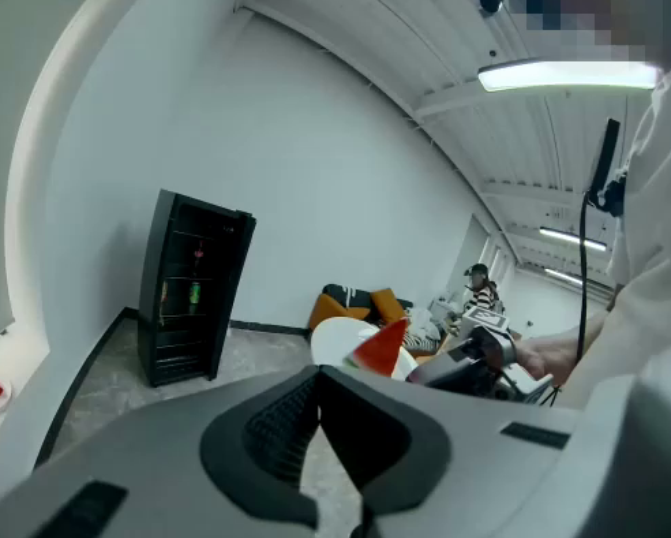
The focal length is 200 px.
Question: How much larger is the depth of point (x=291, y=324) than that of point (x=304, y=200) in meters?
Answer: Around 0.33 m

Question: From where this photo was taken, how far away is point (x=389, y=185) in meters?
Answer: Around 2.06 m

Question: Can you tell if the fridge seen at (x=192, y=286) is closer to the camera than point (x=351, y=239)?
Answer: Yes

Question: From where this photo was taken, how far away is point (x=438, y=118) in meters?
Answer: Around 1.86 m

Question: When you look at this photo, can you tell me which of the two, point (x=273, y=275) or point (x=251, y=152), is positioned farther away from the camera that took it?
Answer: Point (x=273, y=275)

